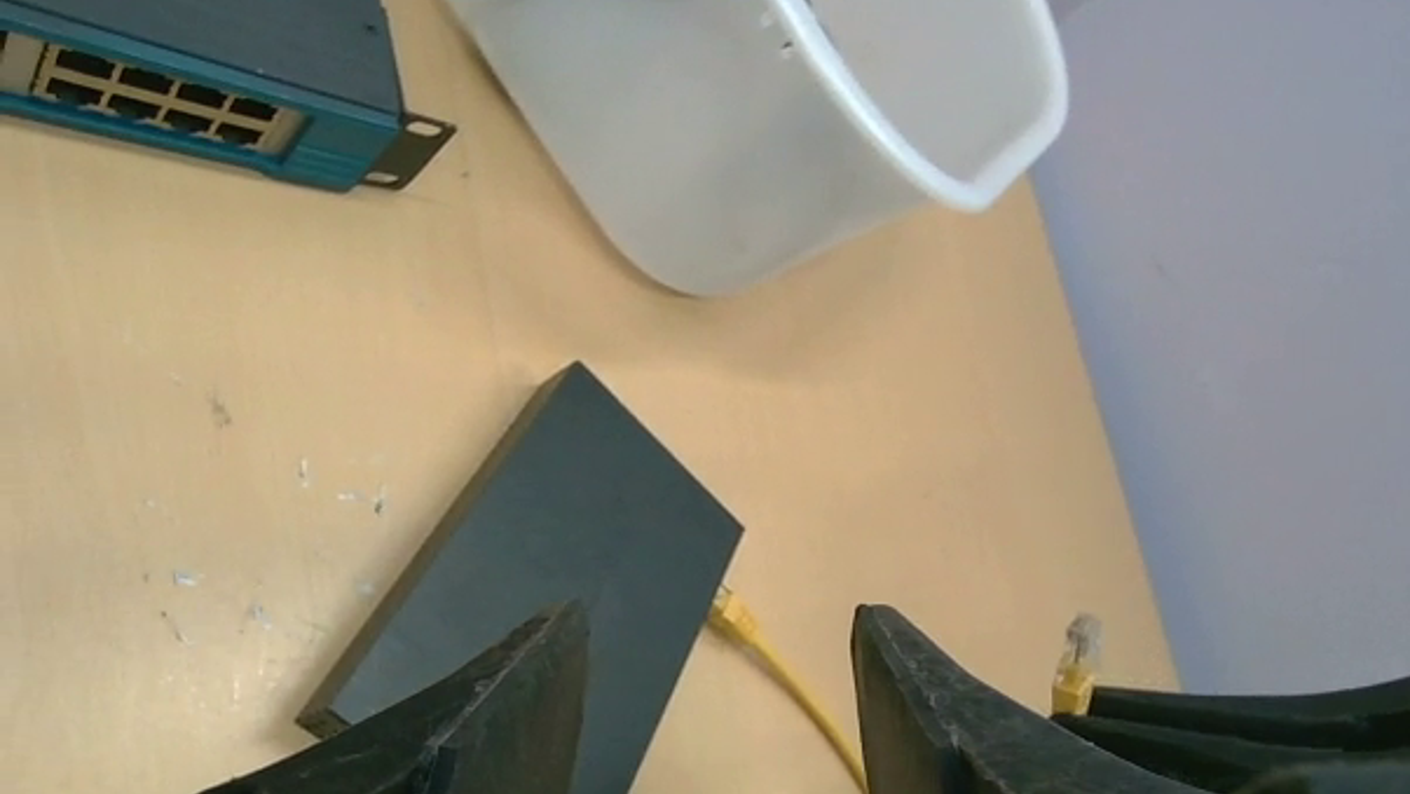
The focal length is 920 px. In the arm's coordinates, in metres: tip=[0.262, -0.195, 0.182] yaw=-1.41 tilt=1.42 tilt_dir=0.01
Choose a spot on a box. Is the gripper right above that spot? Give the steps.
Box: pixel (551, 579)
Going straight down, the gripper lands at: (312, 775)
Gap right in the image ≈ 0.055 m
Gap up in the image ≈ 0.069 m
Image right, in the arm's axes = (cos(yaw), sin(yaw)) = (cos(-1.41), sin(-1.41)) = (0.160, -0.987)
Image up, in the arm's axes = (-sin(yaw), cos(yaw)) = (0.987, 0.160)
Move = gap right × image right + gap up × image up = 0.055 × (0.160, -0.987) + 0.069 × (0.987, 0.160) = (0.077, -0.043) m
New position = tip + move = (0.262, -0.195) + (0.077, -0.043) = (0.339, -0.238) m
Distance to move = √(0.077² + (-0.043)²) = 0.088 m
Lined up (within 0.02 m)? 0.088 ≥ 0.02, so no
